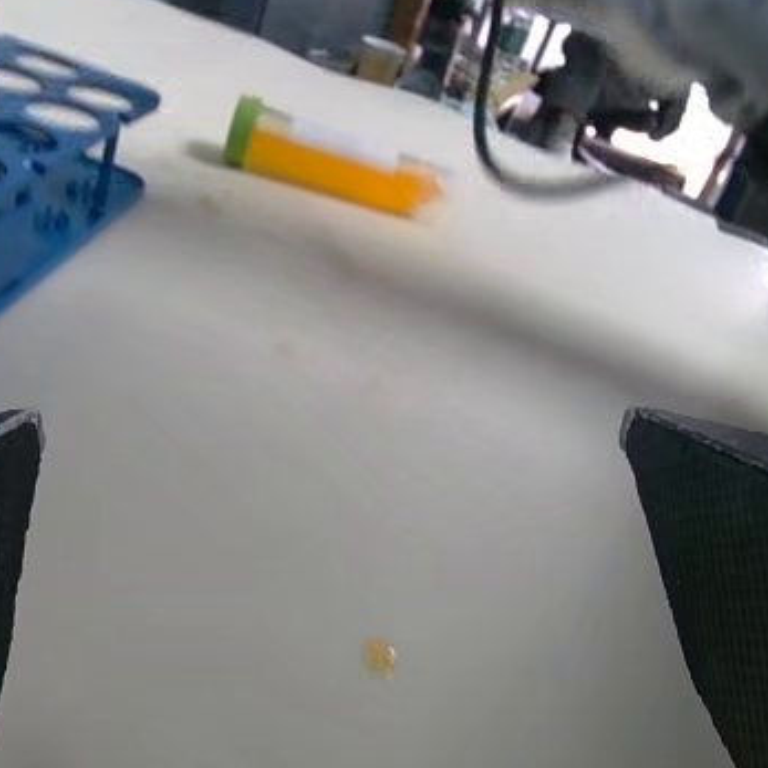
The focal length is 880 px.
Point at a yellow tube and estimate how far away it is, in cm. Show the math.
Location: (284, 149)
Endpoints: (234, 128), (428, 203)
Apparent span = √((428 − 234)² + (203 − 128)²) = 208 px
Physical span ≈ 10.5 cm
Depth = focal length × physical span / apparent span = 880 × 10.5 / 208 = 44.4 cm
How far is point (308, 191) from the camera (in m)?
0.44
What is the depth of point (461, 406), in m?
0.29
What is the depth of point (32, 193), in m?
0.27
